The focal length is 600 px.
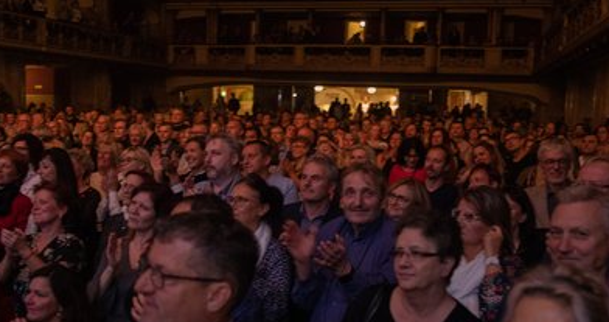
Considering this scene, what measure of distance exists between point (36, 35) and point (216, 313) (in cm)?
1696

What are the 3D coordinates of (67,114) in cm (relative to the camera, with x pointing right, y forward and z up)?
(-529, 1307, 104)

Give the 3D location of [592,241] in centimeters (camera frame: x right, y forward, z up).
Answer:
(117, 252, -33)

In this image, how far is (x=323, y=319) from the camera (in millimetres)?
2870

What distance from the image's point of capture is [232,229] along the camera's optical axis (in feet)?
5.79

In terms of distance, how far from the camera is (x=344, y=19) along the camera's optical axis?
25607mm

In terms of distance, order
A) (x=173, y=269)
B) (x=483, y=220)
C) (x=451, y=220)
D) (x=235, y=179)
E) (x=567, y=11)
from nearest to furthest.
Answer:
(x=173, y=269) < (x=451, y=220) < (x=483, y=220) < (x=235, y=179) < (x=567, y=11)

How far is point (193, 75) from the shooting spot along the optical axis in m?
24.9

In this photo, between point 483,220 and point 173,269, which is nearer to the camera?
point 173,269

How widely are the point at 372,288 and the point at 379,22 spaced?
23.2 m

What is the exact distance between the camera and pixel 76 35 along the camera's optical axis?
1855 cm

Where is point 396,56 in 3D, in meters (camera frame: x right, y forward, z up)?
(3.49, 22.68, 3.96)

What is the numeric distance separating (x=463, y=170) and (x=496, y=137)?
4.54 meters

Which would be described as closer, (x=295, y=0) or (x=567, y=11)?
(x=567, y=11)

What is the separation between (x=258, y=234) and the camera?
10.2 feet

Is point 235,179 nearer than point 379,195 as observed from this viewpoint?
No

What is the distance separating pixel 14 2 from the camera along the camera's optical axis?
16045mm

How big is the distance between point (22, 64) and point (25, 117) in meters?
8.66

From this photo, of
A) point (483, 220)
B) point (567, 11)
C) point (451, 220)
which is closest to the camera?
point (451, 220)

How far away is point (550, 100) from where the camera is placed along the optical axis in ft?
74.2

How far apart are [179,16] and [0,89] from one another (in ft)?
38.3

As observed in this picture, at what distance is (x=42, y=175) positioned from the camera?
4.39 metres

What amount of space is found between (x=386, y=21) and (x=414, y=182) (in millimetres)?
21373
